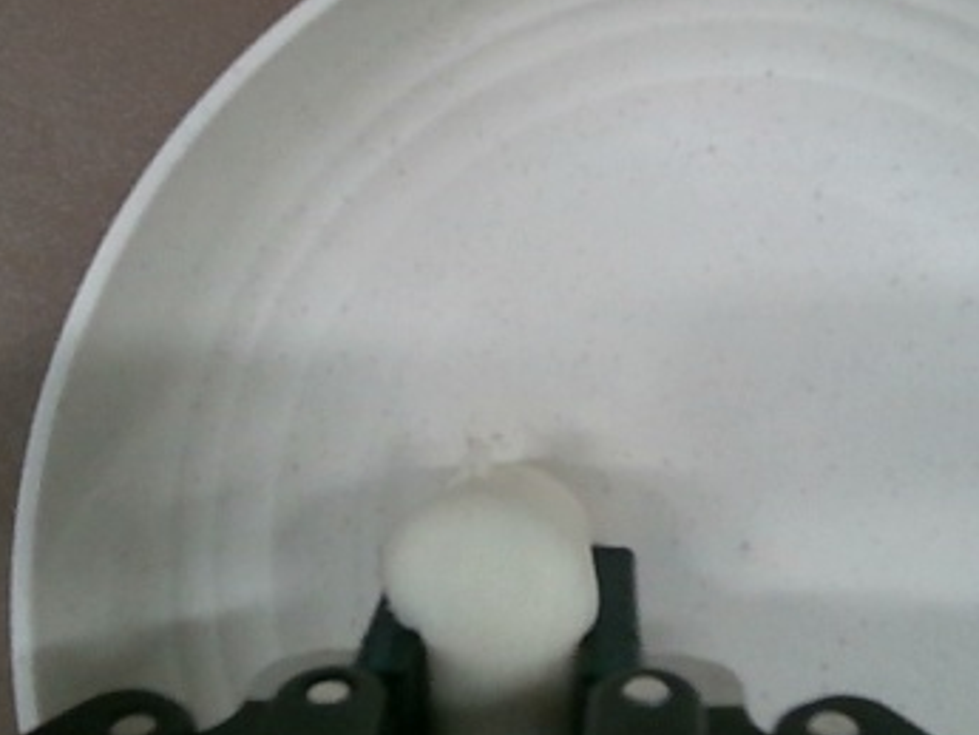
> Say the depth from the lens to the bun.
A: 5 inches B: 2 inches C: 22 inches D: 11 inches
A: 5 inches
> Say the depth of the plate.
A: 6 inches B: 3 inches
A: 6 inches
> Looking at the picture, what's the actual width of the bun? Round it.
1 inch
